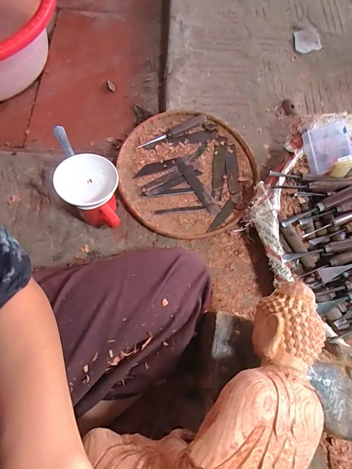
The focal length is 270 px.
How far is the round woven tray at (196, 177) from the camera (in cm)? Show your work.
Endpoints: (118, 175), (258, 175)
Actual size ≈ 30.3 cm
Size in the image = 258 - 118 = 140 px
Depth = focal length · actual size / size in the image = 270 · 30.3 / 140 = 58.4 cm
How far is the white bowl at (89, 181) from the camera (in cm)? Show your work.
Endpoints: (52, 181), (118, 181)
Actual size ≈ 11.0 cm
Size in the image = 118 - 52 = 66 px
Depth = focal length · actual size / size in the image = 270 · 11.0 / 66 = 45.0 cm
